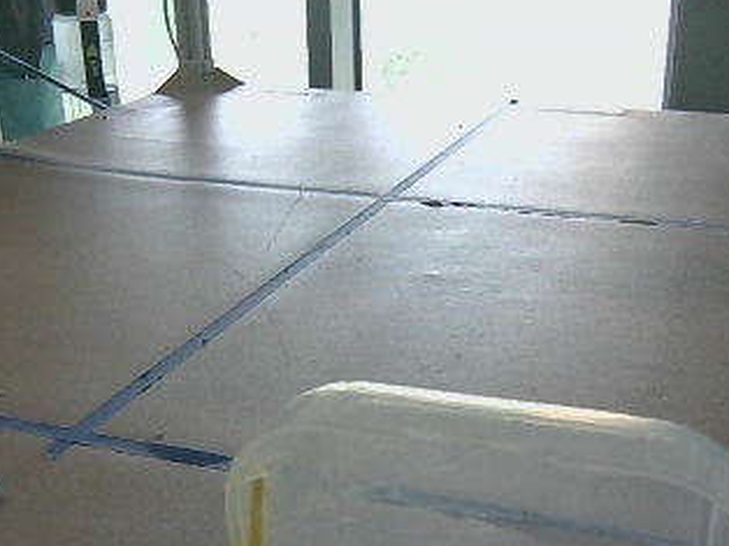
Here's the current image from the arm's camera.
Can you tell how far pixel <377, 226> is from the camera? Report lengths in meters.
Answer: approx. 0.781 m
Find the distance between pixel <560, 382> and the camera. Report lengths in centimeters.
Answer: approx. 53.2 cm
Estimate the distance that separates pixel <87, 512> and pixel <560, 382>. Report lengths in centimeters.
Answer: approx. 23.5 cm
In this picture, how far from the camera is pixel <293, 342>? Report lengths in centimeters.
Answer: approx. 58.4 cm
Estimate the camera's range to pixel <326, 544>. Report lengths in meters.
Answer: approx. 0.219 m
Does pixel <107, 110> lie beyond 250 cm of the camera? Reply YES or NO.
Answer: NO
